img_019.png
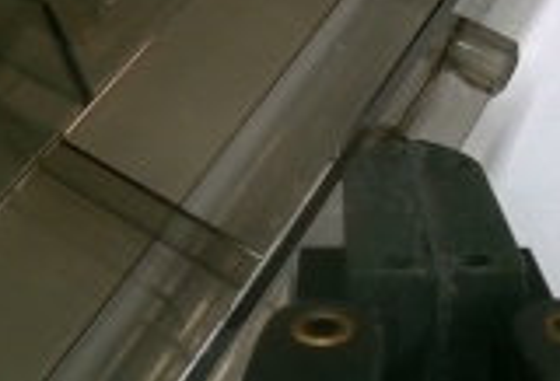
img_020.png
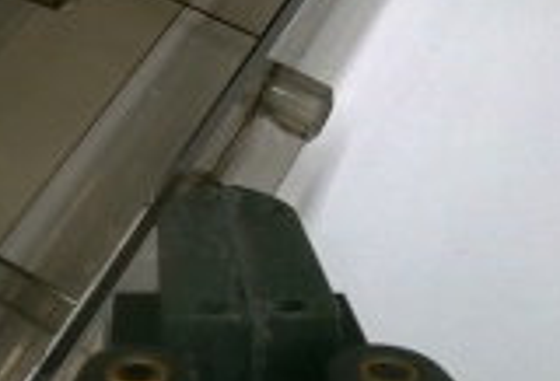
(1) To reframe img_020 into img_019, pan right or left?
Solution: left
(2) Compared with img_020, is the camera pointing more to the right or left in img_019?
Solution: left
